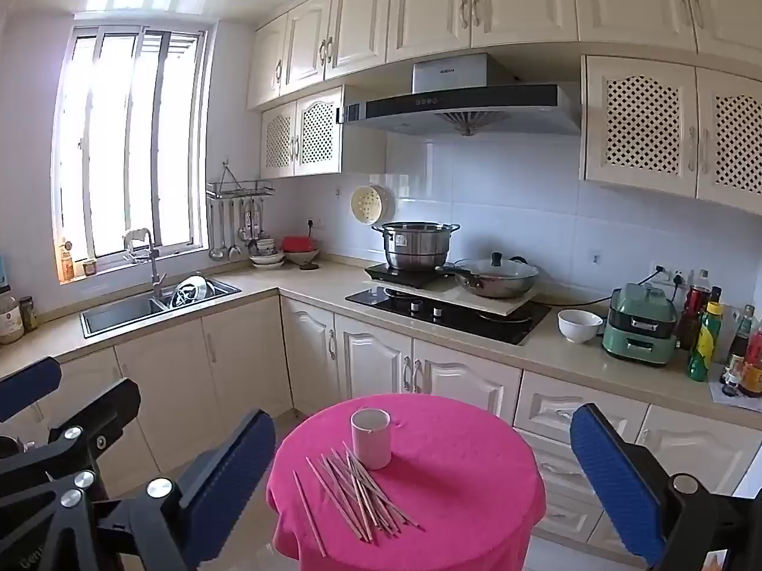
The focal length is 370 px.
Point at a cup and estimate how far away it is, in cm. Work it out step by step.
Pixel: (370, 423)
Opposite edges: (352, 439), (390, 438)
Size in pixels = sqrt((390 - 352)**2 + (439 - 438)**2) = 38 px
Physical size ~ 7.6 cm
Depth = focal length * physical size / size in pixels = 370 * 7.6 / 38 = 74.0 cm
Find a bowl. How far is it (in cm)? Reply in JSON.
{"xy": [578, 324], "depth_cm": 119.3}
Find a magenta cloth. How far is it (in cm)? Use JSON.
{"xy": [462, 472], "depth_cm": 70.9}
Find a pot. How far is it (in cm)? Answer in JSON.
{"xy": [496, 279], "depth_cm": 123.6}
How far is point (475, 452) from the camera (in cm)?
77.0
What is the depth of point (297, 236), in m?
2.168
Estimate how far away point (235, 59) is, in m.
1.589
